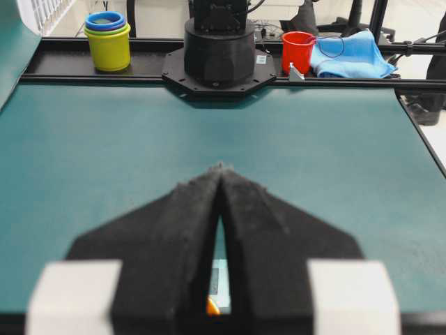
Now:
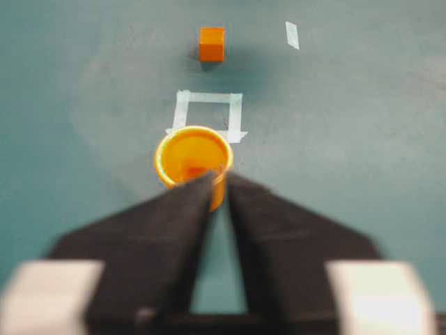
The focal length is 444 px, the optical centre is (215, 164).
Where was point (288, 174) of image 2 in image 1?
out of view
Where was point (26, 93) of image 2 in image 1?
[27, 258]
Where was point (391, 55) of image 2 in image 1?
[365, 226]
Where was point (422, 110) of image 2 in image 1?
[399, 276]
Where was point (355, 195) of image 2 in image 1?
out of view
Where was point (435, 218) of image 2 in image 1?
out of view
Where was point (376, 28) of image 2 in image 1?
[350, 203]
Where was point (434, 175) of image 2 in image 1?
out of view
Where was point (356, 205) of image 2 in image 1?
out of view
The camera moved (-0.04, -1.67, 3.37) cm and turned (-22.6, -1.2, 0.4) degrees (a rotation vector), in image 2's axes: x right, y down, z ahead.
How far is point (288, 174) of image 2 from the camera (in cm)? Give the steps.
Same point in image 1: out of view, so can't triangulate
Depth by eye: about 38.6 cm
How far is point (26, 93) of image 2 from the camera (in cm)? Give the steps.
Same point in image 1: (27, 258)
Lens distortion: small
Without the rotation = (27, 258) rotated by (22.6, 1.2, -0.4) degrees = (39, 82)
Shift in x = 39 - 26 = 13 px
Pixels from centre = 39 - 215 = -176 px
Depth = (focal length * move right - pixels from centre * move ahead) / shift = (444 * (-0.04) - (-176) * 3.37) / 13 = (-17.76 - (-593.12)) / 13 = 575.36 / 13 = 44.3 cm
